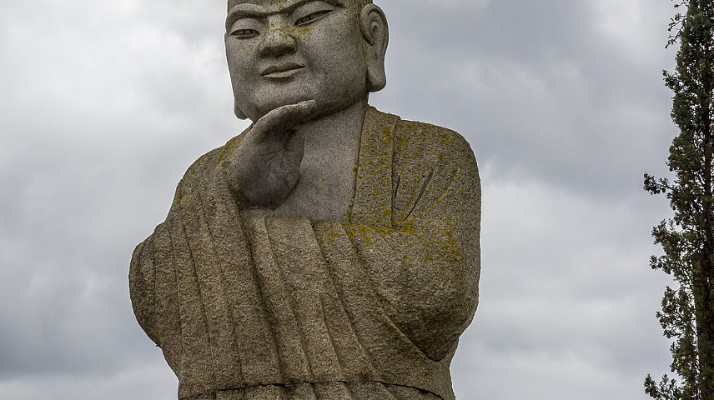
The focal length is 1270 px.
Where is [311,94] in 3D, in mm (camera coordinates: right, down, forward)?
(-217, -500, 6026)

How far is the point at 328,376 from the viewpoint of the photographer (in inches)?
215

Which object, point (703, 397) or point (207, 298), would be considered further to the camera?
point (703, 397)

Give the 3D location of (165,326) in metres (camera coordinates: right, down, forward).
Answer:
(-0.89, 0.58, 5.81)

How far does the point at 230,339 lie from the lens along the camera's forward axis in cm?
558

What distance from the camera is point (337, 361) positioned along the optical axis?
5.47 metres

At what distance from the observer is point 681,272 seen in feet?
58.3

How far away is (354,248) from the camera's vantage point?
219 inches

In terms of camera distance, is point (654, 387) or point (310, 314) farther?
point (654, 387)

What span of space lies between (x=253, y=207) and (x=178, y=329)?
663 mm

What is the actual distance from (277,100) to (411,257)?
42.2 inches

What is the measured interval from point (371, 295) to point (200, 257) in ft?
2.63

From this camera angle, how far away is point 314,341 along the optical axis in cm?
551

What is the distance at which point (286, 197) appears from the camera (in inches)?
233

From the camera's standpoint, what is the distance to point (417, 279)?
5.48 meters

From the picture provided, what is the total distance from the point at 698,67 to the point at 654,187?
1.90 m

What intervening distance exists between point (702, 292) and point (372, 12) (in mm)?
12298

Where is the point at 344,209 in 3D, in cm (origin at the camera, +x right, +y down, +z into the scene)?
(-6, 4, 591)

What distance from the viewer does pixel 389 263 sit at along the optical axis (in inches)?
217

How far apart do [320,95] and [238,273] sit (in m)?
1.01

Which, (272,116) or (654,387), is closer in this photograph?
(272,116)
